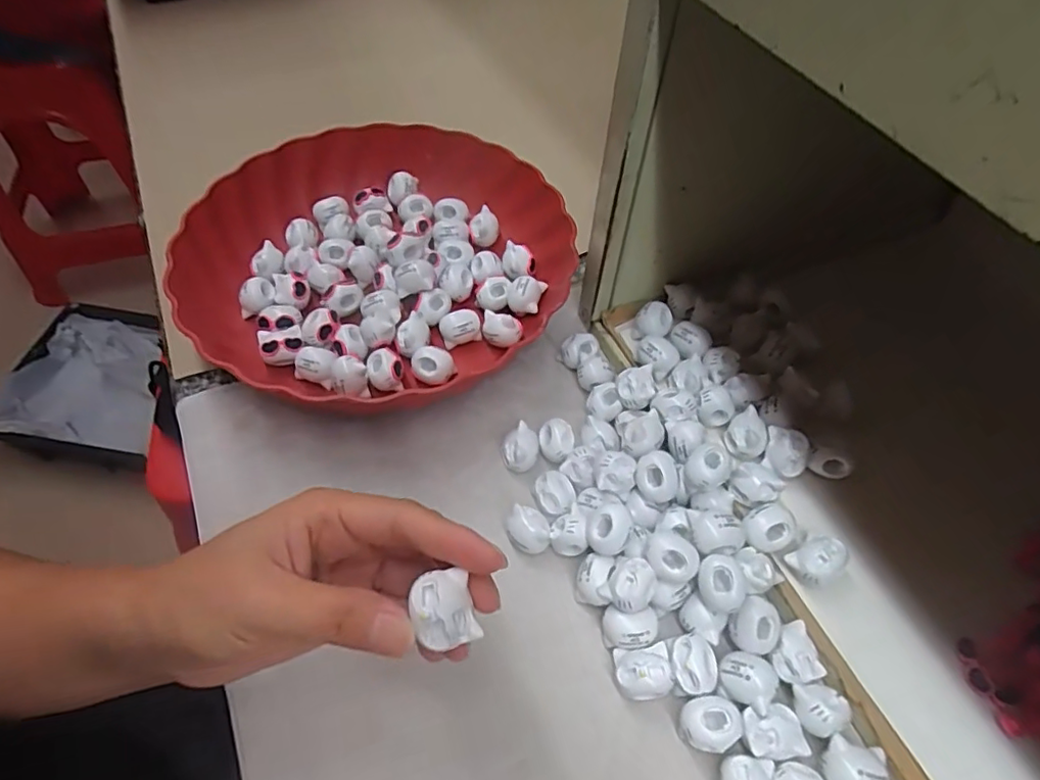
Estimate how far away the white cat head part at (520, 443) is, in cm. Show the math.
Edge pixels: (521, 420), (521, 473)
Actual span ≈ 3.0 cm
Span in pixels = 473 - 420 = 53 px
Focal length ≈ 590 px
Distance from the camera = focal length × actual span / span in pixels = 590 × 3.0 / 53 = 33.4 cm
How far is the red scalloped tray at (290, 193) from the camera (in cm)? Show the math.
Edge pixels: (164, 267), (577, 267)
Actual span ≈ 27.5 cm
Span in pixels = 577 - 164 = 413 px
Distance from the camera = focal length × actual span / span in pixels = 590 × 27.5 / 413 = 39.3 cm
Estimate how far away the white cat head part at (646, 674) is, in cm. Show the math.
Edge pixels: (614, 677), (671, 668)
Actual span ≈ 2.6 cm
Span in pixels = √((671 - 614)² + (677 - 668)²) = 58 px
Distance from the camera = focal length × actual span / span in pixels = 590 × 2.6 / 58 = 26.4 cm
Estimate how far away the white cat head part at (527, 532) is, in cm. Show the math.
Edge pixels: (526, 505), (526, 553)
Actual span ≈ 2.5 cm
Span in pixels = 553 - 505 = 48 px
Distance from the camera = focal length × actual span / span in pixels = 590 × 2.5 / 48 = 30.7 cm
